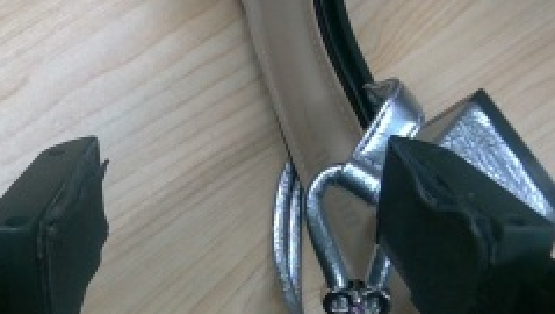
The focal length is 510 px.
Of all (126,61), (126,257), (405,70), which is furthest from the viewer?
(405,70)

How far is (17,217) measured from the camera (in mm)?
72

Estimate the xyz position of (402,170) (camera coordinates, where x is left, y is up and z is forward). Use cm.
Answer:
(-2.2, -0.3, 9.6)

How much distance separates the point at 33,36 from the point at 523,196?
18.8cm

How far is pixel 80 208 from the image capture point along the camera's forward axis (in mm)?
86

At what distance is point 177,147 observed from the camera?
198mm

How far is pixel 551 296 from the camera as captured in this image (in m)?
0.074

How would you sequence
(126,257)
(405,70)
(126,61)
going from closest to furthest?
1. (126,257)
2. (126,61)
3. (405,70)

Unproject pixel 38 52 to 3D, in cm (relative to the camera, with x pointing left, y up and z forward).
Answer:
(9.9, 4.3, 19.8)

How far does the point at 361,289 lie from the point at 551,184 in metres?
0.090

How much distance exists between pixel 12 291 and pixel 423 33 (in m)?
0.204

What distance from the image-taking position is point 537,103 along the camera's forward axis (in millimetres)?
231

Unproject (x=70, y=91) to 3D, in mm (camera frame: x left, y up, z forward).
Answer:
(84, 27, 196)

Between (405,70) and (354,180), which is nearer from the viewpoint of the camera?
(354,180)

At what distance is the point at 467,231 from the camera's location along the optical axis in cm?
7.8

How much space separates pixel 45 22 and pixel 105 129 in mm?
54

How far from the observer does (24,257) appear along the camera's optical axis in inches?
2.74

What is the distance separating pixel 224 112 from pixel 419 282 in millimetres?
130

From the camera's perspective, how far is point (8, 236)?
2.71 inches

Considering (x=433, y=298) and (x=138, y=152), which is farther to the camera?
(x=138, y=152)

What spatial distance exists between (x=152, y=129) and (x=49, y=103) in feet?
0.140

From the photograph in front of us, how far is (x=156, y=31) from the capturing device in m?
0.210

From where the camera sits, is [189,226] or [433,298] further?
[189,226]
